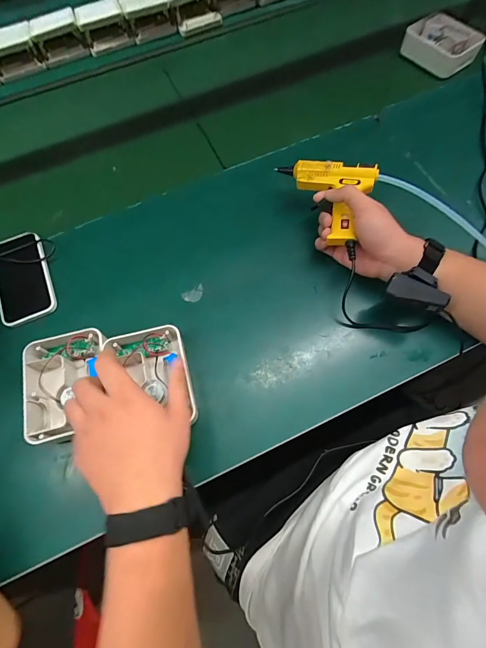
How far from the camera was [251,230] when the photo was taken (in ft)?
1.69

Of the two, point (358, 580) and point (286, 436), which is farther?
point (286, 436)

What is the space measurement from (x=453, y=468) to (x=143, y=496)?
340 mm

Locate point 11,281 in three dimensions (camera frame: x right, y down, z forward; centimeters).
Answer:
(-34.7, -6.3, 47.2)

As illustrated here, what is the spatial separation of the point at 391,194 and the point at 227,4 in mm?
637

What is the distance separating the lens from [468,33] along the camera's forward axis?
61.1cm

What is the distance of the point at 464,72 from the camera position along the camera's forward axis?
62.8cm

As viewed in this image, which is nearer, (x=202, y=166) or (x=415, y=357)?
(x=415, y=357)

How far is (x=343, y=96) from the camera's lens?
0.84 m

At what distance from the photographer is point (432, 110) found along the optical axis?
0.59 m

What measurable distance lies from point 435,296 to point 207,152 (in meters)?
0.56

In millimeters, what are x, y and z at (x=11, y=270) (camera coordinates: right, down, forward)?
(-349, -81, 478)

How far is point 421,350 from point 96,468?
1.344ft

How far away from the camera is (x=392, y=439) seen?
1.352ft

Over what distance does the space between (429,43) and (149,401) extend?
33.86 inches

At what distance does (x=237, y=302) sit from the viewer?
1.750ft

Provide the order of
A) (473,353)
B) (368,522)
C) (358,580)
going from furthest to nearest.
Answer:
(473,353), (368,522), (358,580)

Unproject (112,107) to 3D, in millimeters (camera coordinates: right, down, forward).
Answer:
(-314, -519, 759)

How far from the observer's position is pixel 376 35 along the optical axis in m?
0.69

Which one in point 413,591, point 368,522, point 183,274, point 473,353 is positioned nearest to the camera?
point 413,591

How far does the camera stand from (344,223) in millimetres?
421

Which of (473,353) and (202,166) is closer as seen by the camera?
(473,353)

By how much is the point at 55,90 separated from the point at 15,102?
4.80 inches
